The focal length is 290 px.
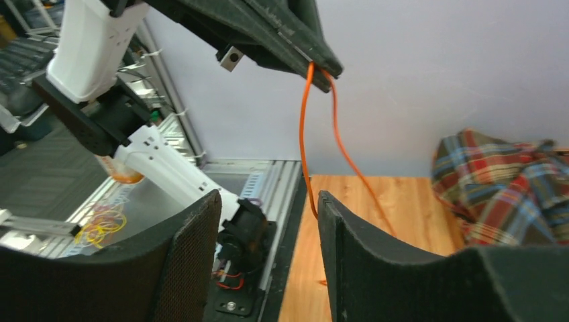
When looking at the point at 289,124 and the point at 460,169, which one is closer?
the point at 460,169

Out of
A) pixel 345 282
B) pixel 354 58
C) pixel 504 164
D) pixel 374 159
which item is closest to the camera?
pixel 345 282

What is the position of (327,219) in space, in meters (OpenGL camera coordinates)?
(0.018, -0.024, -0.116)

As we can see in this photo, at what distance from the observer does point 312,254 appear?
0.559 m

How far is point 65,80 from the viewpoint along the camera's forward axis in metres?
0.348

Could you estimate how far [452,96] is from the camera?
571 millimetres

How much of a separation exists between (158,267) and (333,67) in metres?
0.097

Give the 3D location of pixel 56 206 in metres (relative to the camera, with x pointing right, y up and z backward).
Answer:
(-1.631, -0.339, -2.062)

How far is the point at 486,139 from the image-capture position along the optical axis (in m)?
0.489

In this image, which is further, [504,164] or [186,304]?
[504,164]

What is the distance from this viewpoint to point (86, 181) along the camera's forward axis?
2.236 metres

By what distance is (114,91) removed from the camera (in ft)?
1.355

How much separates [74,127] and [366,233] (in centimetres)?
42.9

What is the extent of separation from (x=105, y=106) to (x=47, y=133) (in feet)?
11.722

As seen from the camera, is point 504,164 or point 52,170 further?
point 52,170

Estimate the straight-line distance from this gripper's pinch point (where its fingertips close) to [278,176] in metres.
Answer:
0.602

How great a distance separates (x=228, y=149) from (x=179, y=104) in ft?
0.587

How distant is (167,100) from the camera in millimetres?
721

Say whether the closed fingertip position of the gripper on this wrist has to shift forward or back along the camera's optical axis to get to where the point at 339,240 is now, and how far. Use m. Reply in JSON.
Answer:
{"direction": "back", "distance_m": 0.056}

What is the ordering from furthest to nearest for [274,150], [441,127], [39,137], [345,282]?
1. [39,137]
2. [274,150]
3. [441,127]
4. [345,282]

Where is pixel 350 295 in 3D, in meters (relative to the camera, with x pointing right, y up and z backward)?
(0.019, -0.038, -0.080)

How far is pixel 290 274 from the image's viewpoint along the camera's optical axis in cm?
53.5

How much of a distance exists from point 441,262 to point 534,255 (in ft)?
0.035

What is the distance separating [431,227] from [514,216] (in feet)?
0.603

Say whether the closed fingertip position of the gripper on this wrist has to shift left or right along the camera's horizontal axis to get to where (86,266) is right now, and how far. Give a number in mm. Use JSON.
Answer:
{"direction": "left", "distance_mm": 25}

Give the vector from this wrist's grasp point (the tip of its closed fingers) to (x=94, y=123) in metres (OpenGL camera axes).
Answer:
(-0.242, 0.067, -0.231)

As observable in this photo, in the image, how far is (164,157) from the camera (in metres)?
0.424
